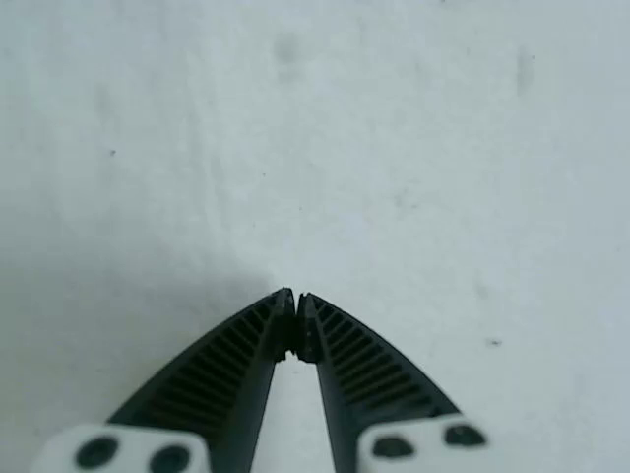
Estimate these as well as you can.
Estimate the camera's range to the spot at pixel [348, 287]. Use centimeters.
approx. 17 centimeters
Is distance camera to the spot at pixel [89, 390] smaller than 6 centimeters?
no
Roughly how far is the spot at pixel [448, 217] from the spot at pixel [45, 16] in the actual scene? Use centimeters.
approx. 15 centimeters
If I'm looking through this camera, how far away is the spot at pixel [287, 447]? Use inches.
approx. 6 inches
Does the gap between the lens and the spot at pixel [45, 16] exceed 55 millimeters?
yes
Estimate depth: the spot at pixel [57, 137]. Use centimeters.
approx. 13 centimeters
